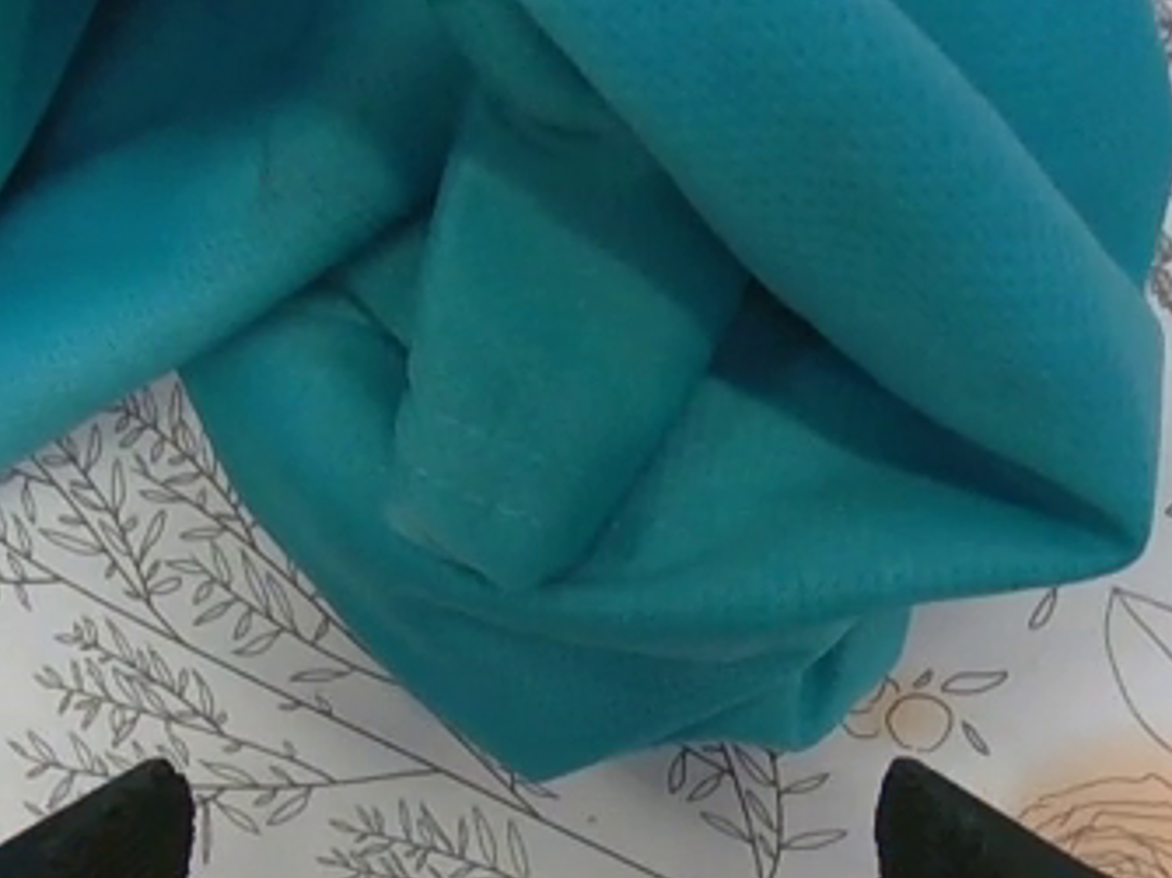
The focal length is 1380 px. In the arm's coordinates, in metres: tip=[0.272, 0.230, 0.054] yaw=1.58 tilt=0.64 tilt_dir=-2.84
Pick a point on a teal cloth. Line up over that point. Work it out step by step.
Teal cloth: pixel (620, 173)
Going straight down, the gripper lands at: (553, 749)
Error right in the picture ≈ 0.011 m
Error up in the picture ≈ 0.063 m
Picture right, in the arm's axes = (cos(yaw), sin(yaw)) = (cos(1.58), sin(1.58)) = (-0.009, 1.000)
Picture up, in the arm's axes = (-sin(yaw), cos(yaw)) = (-1.000, -0.009)
Move = error right × picture right + error up × picture up = 0.011 × (-0.009, 1.000) + 0.063 × (-1.000, -0.009) = (-0.063, 0.010) m
Goal = tip + move = (0.272, 0.230) + (-0.063, 0.010) = (0.209, 0.240) m
Length of the move = √((-0.063)² + 0.010²) = 0.064 m
Lined up before the move (within 0.02 m)? 0.064 ≥ 0.02, so no
